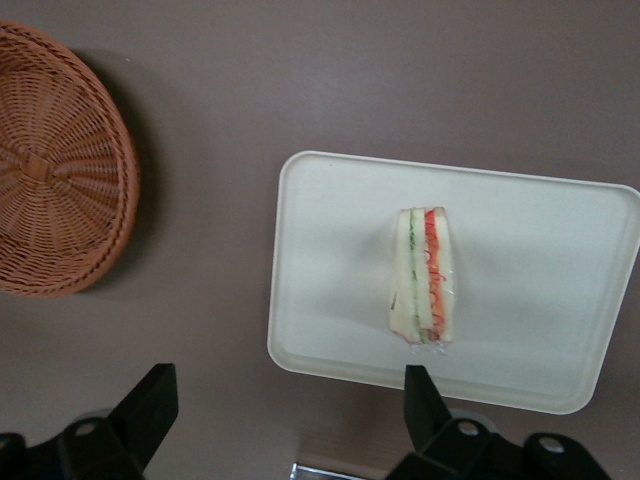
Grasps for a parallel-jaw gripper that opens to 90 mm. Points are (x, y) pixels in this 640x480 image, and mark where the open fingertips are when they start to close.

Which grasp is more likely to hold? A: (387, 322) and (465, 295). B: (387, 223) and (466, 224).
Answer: A

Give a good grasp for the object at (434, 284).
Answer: [[384, 301], [470, 307]]

